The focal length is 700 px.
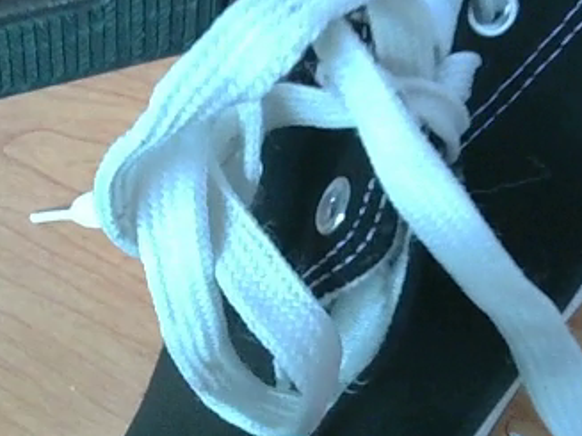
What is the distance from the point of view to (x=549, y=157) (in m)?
0.120

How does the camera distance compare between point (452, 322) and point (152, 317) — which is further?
point (152, 317)

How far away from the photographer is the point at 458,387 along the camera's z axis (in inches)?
4.70

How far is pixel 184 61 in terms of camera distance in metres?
0.089

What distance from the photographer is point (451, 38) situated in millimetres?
109

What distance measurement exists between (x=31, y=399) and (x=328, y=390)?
0.420ft

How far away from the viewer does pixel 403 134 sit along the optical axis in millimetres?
93

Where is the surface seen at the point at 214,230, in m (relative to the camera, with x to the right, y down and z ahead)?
(-0.010, 0.002, 0.098)

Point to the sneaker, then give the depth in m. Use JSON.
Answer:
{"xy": [533, 162], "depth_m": 0.121}

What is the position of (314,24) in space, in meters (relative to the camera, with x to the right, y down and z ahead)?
(0.003, -0.024, 0.088)

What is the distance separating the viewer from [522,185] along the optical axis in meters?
0.122

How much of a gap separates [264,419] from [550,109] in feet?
0.237

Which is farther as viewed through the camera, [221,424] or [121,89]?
[121,89]

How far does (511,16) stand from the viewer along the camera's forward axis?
0.123 m

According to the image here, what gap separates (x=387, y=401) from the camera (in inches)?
4.84

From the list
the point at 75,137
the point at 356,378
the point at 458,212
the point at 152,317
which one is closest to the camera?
the point at 458,212

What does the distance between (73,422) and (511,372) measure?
12.7cm

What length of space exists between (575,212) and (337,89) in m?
0.050
